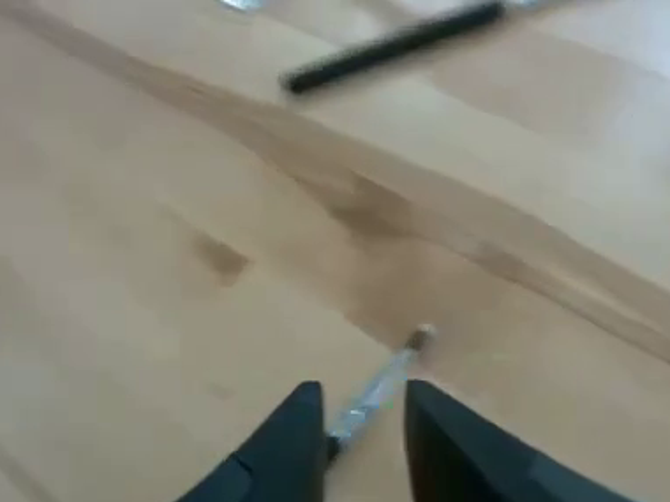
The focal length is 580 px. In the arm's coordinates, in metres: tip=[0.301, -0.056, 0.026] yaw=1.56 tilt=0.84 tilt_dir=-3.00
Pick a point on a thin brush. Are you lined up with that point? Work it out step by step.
Thin brush: at (379, 379)
Going straight down, the gripper lands at: (387, 457)
Error right in the image ~ -0.001 m
Error up in the image ~ 0.020 m
Image right, in the arm's axes = (cos(yaw), sin(yaw)) = (cos(1.56), sin(1.56)) = (0.011, 1.000)
Image up, in the arm's axes = (-sin(yaw), cos(yaw)) = (-1.000, 0.011)
Move = error right * image right + error up * image up = -0.001 * (0.011, 1.000) + 0.020 * (-1.000, 0.011) = (-0.020, -0.001) m
Goal = tip + move = (0.301, -0.056) + (-0.020, -0.001) = (0.281, -0.057) m
Distance to move = sqrt((-0.020)**2 + (-0.001)**2) = 0.02002 m
Lined up (within 0.02 m)? 0.02002 >= 0.02, so no
